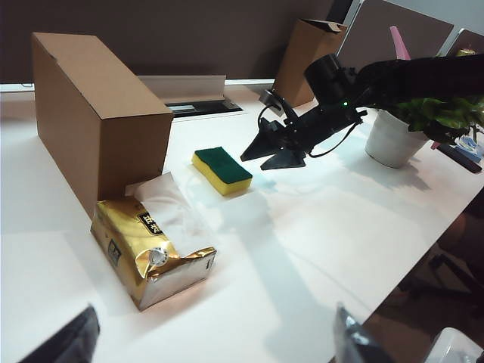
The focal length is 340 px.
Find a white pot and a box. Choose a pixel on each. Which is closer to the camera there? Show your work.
White pot: pixel (392, 145), depth: about 90.9 cm
Box: pixel (103, 125), depth: about 37.7 cm
Compare the depths: 37.7 < 90.9
Answer: box
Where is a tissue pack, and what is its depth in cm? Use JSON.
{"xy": [144, 256], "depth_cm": 39.0}
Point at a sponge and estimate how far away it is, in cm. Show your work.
Position in the image: (229, 178)
Edge pixels: (201, 149), (241, 189)
Apparent size = sqrt((241 - 201)^2 + (189 - 149)^2) = 57 px
True size: about 11.0 cm
Distance from the camera = focal length * true size / apparent size = 340 * 11.0 / 57 = 65.6 cm
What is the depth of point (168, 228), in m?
0.43
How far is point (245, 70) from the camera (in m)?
1.05
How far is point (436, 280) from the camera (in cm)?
179.2
